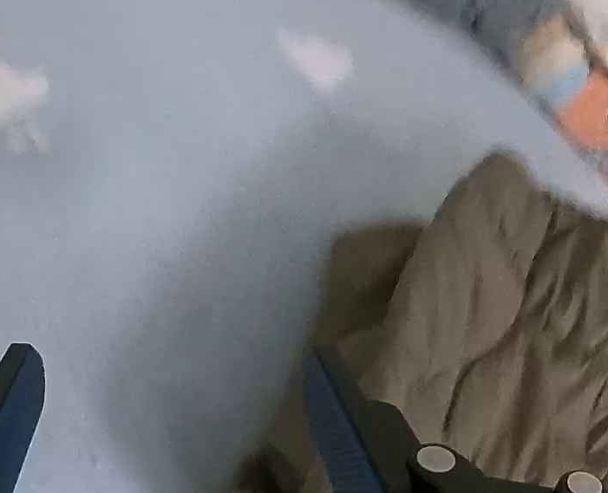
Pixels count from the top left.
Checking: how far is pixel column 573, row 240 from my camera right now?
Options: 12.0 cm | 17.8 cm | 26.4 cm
26.4 cm
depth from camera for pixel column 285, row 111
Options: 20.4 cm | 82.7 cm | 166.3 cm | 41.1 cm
41.1 cm
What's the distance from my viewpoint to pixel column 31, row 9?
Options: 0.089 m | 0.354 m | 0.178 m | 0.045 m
0.354 m
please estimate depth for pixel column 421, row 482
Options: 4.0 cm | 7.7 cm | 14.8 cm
7.7 cm
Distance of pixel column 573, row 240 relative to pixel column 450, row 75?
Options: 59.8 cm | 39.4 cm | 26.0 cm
39.4 cm
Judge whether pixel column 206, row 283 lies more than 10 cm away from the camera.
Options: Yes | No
Yes
